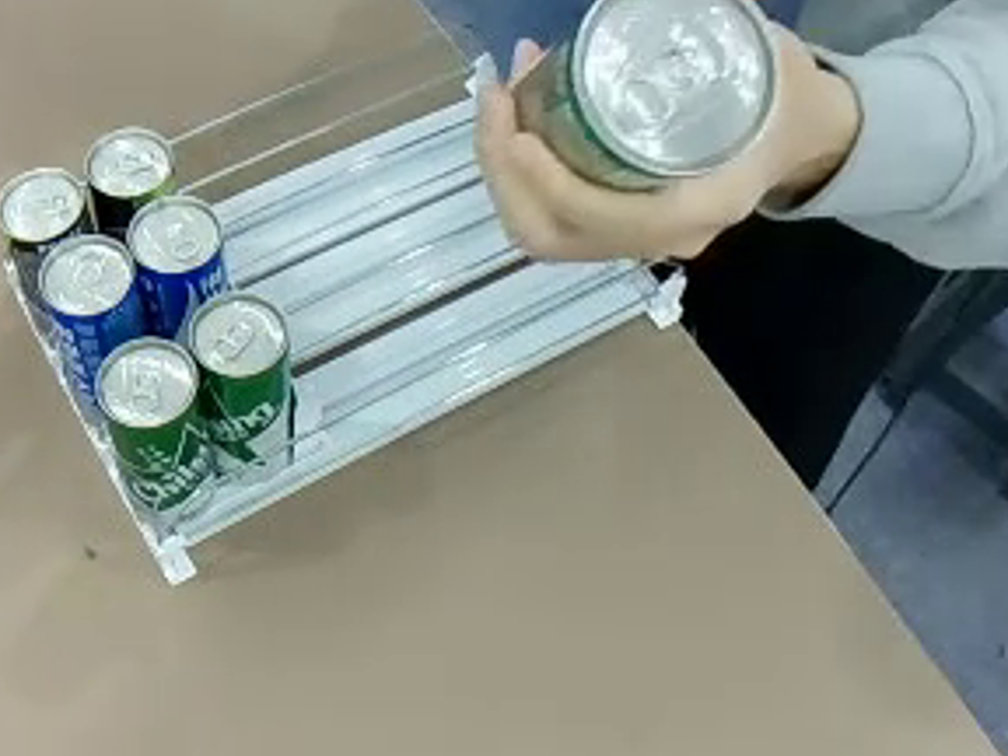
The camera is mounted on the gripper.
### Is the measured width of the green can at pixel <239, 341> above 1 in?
yes

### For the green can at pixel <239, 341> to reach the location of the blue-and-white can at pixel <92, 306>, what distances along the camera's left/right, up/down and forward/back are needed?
left: 3.1 in, up: 0.8 in, back: 0.0 in

